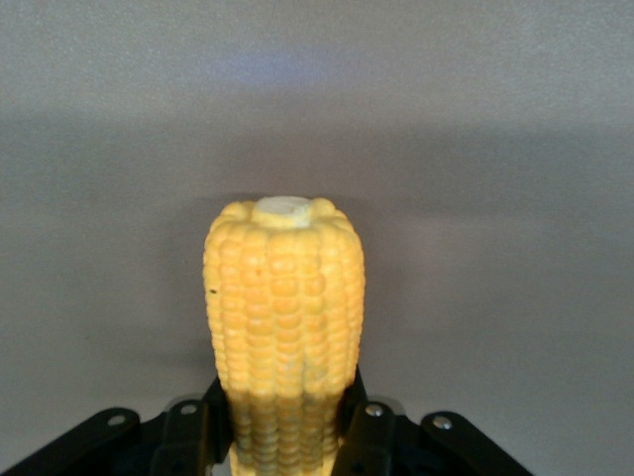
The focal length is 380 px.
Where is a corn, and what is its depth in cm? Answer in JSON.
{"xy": [284, 278], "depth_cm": 10.8}
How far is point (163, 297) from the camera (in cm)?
15.4
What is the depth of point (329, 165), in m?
0.14
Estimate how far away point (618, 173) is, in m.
0.14
